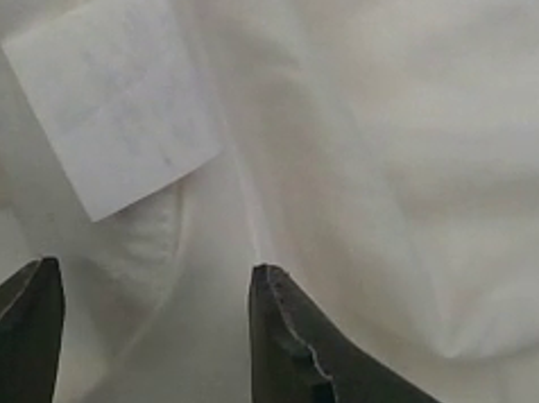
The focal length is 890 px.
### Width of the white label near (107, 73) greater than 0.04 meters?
No

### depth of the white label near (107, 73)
It's about 13.5 centimeters away.

